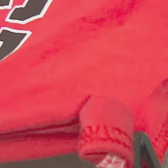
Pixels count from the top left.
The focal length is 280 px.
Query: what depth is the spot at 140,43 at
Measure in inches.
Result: 7.0 inches.
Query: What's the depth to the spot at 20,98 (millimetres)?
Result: 184 millimetres.
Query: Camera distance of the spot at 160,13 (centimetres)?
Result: 18.8 centimetres.
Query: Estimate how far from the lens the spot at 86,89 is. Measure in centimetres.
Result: 17.0 centimetres.
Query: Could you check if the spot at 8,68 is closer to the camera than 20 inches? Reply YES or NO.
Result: YES.
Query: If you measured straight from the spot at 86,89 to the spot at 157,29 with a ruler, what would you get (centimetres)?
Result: 6.0 centimetres.
